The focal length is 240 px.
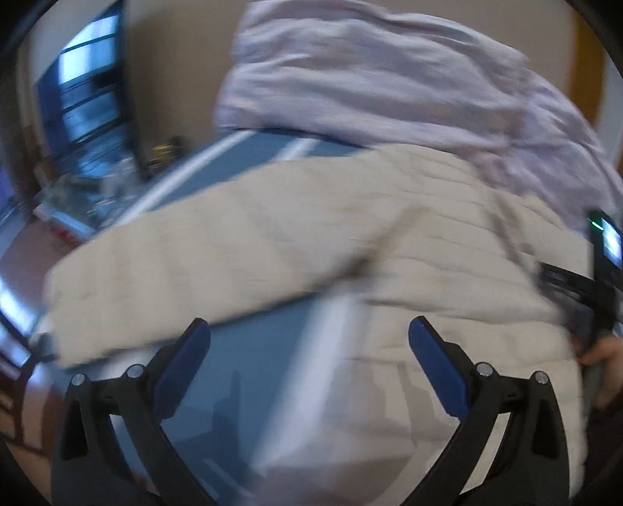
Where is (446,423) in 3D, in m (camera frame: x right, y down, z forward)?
(0.091, 0.113, 0.111)

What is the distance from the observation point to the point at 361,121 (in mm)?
382

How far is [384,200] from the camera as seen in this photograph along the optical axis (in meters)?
0.244

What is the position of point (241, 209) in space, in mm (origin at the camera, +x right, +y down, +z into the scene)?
(-68, -44, 227)

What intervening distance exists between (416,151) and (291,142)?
22.1 cm

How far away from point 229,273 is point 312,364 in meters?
0.096

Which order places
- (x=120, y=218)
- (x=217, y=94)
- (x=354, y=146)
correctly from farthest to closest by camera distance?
1. (x=217, y=94)
2. (x=354, y=146)
3. (x=120, y=218)

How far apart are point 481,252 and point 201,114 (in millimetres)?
797

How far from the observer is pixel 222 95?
1.330ft

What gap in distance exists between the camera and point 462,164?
342mm

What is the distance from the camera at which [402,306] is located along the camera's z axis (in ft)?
0.555

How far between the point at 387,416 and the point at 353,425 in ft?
0.072

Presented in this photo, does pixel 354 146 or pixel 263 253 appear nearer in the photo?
pixel 263 253

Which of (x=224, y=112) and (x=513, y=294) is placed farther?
(x=224, y=112)

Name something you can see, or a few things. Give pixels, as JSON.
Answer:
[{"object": "window", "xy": [84, 86]}]

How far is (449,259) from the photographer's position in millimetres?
207

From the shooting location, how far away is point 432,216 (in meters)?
0.255

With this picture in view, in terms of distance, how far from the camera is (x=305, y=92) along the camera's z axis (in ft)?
1.217
